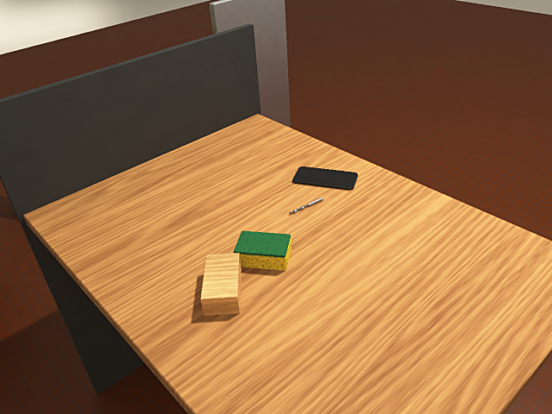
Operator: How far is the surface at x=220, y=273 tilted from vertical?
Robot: ~90 deg.
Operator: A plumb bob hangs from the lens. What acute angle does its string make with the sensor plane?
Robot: ~35 deg.
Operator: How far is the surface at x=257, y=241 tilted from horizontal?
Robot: ~0 deg.
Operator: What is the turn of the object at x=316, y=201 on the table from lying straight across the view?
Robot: ~34 deg.
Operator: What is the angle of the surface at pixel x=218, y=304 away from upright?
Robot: ~0 deg.
